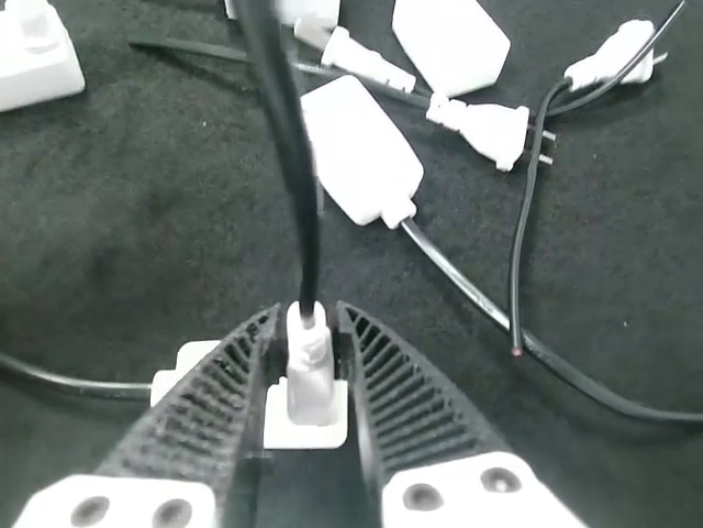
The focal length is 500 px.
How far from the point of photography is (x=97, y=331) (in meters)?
0.162

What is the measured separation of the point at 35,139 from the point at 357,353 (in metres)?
0.157

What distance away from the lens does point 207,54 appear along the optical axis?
0.211 m

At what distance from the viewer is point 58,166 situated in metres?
0.186

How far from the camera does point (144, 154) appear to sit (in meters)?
0.190

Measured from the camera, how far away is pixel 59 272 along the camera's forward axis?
169 millimetres

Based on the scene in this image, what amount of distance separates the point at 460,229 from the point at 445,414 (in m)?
0.104

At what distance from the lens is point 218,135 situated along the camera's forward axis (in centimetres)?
19.5

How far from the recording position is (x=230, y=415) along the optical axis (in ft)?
0.303

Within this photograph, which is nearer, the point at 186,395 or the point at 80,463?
the point at 186,395

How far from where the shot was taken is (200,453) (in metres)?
0.084

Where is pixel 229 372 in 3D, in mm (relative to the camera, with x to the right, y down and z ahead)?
(-24, 24, 104)

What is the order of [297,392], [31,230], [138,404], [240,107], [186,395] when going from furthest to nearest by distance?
[240,107], [31,230], [138,404], [297,392], [186,395]

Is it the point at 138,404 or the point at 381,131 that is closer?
the point at 138,404

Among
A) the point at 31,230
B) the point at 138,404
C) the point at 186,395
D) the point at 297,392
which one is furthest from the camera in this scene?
the point at 31,230

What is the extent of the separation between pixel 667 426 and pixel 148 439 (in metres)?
0.159

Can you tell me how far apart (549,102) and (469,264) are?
0.267ft

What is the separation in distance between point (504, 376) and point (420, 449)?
8.8 centimetres

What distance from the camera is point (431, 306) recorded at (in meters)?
0.172

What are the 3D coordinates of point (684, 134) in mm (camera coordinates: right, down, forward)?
(143, -51, 211)

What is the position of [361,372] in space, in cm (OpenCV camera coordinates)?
(0.3, 2.5, 10.7)

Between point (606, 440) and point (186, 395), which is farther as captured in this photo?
point (606, 440)

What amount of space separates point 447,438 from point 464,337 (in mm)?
85
